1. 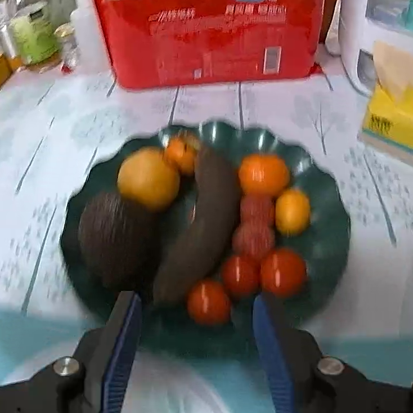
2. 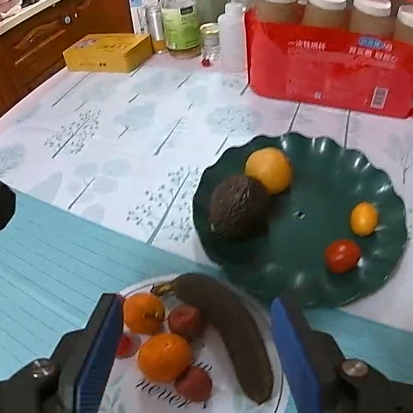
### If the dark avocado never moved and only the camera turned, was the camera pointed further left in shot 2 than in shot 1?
yes

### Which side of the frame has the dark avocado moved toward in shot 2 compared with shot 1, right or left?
right

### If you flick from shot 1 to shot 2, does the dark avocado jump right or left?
right

